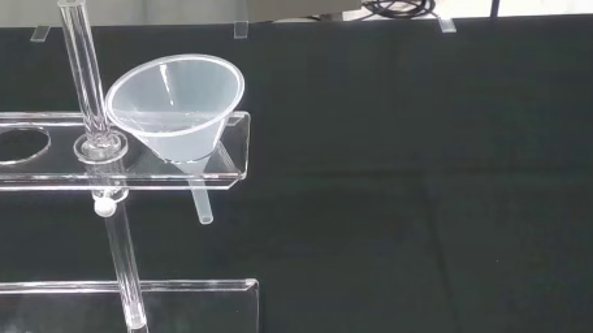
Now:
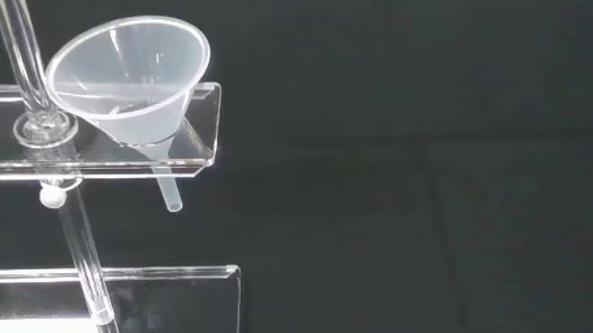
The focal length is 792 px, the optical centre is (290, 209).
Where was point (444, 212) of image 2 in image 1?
[441, 235]
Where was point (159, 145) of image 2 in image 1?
[197, 161]
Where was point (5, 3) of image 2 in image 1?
[76, 40]
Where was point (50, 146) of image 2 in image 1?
[103, 162]
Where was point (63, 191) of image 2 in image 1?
[113, 202]
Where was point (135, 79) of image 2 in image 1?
[179, 107]
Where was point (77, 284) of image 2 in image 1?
[114, 293]
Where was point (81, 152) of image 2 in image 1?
[129, 168]
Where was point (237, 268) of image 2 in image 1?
[255, 282]
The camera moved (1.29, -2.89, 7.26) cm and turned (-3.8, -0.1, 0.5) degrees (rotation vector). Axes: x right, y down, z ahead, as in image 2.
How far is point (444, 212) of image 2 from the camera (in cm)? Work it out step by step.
Match in image 1: (441, 235)
Lens distortion: small
With the camera's turn undone = (441, 235) rotated by (3.8, 0.1, -0.5) degrees = (442, 181)
Shift in y = 181 - 212 = -31 px
Pixels from centre = 181 - 209 = -28 px
Depth = (focal length * move down - pixels from centre * move ahead) / shift = (792 * (-2.89) - (-28) * 7.26) / (-31) = (-2288.88 - (-203.28)) / (-31) = -2085.6 / (-31) = 67.3 cm
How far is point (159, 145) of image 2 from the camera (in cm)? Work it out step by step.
Match in image 1: (197, 161)
Lens distortion: small
With the camera's turn undone = (197, 161) rotated by (3.8, 0.1, -0.5) degrees = (197, 109)
Shift in x = 197 - 159 = 38 px
Pixels from centre = 197 - 290 = -93 px
Depth = (focal length * move right - pixels from centre * move ahead) / shift = (792 * 1.29 - (-93) * 7.26) / 38 = (1021.68 - (-675.18)) / 38 = 1696.86 / 38 = 44.7 cm
